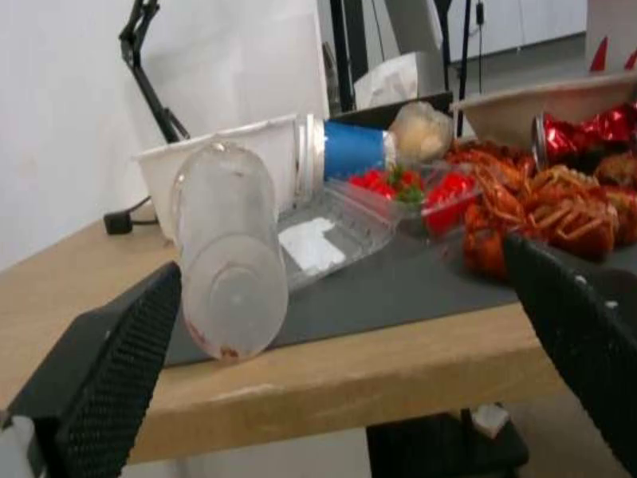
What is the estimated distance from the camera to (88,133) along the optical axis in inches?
32.45

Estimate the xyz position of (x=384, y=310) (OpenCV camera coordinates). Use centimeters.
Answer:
(4.1, 3.3, 24.1)

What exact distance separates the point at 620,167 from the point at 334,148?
287 mm

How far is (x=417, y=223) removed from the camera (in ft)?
1.023

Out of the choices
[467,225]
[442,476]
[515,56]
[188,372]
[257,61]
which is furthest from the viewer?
[515,56]

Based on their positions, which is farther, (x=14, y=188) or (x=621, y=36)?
(x=14, y=188)

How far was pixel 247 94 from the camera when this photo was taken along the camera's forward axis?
78.3 centimetres

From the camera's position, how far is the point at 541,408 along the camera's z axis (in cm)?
130.4

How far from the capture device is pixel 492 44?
8.254 ft

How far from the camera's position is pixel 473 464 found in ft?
3.498

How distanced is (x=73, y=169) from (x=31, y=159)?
0.096m

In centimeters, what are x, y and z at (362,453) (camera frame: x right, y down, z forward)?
(11.3, 40.7, 99.0)

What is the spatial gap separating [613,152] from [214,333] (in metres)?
0.394

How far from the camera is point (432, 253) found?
0.300m

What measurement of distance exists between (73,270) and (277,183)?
268 millimetres

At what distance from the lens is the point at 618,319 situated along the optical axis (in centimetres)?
8.2

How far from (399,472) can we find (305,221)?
855 mm

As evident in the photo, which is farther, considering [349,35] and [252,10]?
[349,35]

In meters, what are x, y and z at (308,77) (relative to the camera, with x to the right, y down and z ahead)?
(-0.018, -0.240, 0.765)

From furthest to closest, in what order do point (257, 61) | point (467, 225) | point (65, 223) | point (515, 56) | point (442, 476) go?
point (515, 56) → point (442, 476) → point (65, 223) → point (257, 61) → point (467, 225)

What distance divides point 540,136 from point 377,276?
232mm

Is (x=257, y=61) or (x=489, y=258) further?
(x=257, y=61)

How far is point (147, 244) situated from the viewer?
1.696 ft
